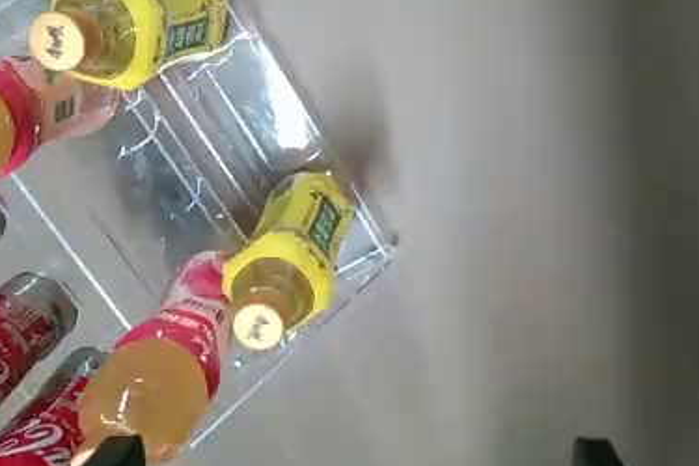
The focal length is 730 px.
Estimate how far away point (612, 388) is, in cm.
66.0
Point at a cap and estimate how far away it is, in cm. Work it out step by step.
Position in the image: (56, 32)
Edge pixels: (28, 40), (86, 40)
Apparent span = 86 − 28 = 58 px
Actual span ≈ 2.8 cm
Depth = focal length × actual span / apparent span = 730 × 2.8 / 58 = 35.2 cm
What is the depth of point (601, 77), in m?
0.567
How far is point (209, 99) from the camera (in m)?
0.586
